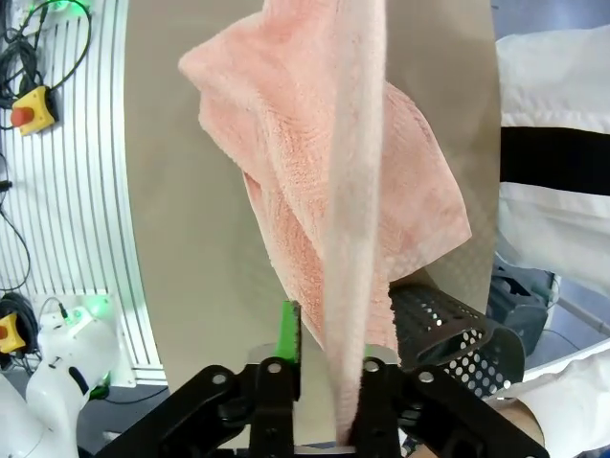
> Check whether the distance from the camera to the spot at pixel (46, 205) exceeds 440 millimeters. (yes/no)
Yes
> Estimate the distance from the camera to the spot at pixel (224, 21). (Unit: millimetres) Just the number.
432
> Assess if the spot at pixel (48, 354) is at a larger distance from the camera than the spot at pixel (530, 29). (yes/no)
No
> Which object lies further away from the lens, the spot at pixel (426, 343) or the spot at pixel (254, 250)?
spot at pixel (254, 250)
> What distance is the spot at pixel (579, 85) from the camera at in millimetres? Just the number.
324
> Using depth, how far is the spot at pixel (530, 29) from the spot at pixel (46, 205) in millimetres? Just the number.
2100
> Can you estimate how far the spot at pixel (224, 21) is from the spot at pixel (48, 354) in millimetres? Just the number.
664
